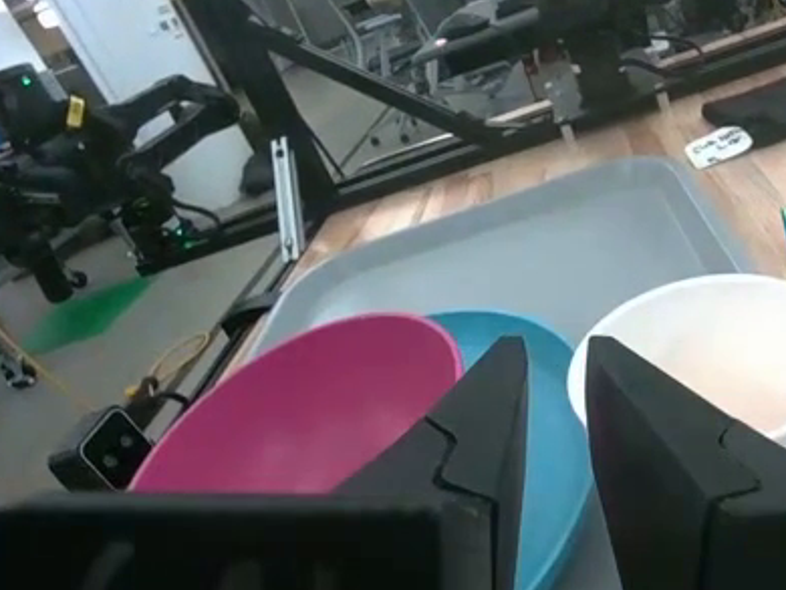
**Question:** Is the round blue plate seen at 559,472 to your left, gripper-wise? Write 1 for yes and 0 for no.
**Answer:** 0

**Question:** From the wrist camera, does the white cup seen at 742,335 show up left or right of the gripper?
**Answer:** right

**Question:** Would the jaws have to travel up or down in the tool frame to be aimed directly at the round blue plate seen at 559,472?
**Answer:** down

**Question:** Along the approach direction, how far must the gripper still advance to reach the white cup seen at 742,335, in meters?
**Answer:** 0.115 m

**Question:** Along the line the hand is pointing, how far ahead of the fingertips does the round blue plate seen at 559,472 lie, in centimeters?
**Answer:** 15.1 cm

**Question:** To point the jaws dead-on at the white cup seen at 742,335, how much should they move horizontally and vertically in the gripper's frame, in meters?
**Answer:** 0.080 m right; 0.058 m down

